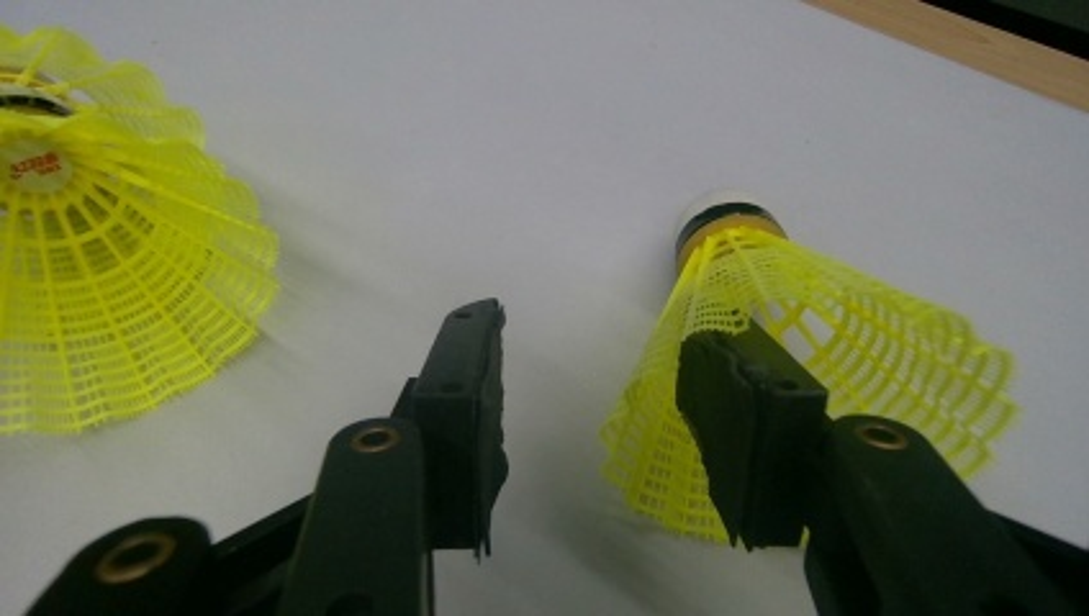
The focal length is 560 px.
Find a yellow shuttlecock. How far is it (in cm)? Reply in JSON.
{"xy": [137, 245], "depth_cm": 13.3}
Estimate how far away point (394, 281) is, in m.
0.14
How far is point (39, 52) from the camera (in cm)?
10.2
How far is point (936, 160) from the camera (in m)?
0.20
